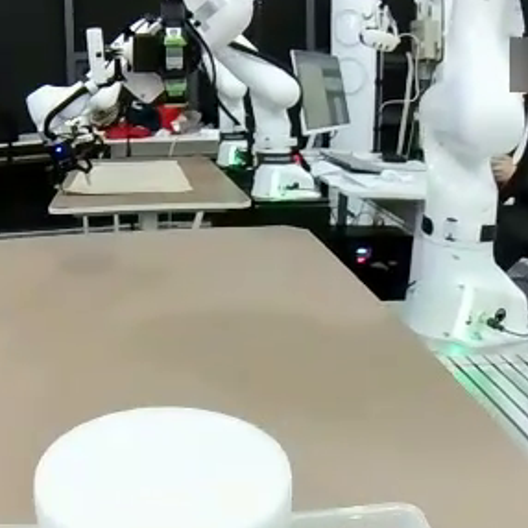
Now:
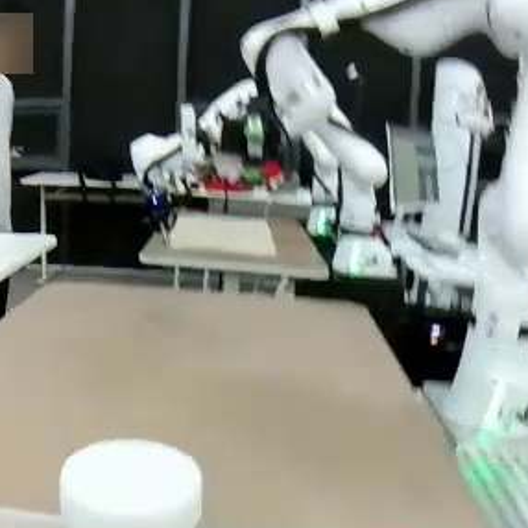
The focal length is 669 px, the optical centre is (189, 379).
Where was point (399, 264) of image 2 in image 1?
[323, 185]
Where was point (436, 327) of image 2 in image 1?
[363, 247]
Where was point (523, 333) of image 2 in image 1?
[485, 234]
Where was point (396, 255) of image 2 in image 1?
[316, 177]
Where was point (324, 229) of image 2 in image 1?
[236, 161]
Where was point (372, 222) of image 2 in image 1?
[288, 145]
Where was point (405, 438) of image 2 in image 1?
[395, 357]
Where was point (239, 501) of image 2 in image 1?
hidden
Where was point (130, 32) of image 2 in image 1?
out of view
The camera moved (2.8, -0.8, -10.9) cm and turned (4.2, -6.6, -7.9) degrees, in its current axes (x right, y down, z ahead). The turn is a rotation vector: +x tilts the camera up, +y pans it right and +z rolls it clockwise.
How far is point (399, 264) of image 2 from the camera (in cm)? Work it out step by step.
In image 1: (323, 185)
Lens distortion: too large to triangulate
Estimated depth ≈ 215.9 cm
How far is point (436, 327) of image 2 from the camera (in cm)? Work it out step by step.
In image 1: (363, 247)
Lens distortion: too large to triangulate
Estimated depth ≈ 294.2 cm
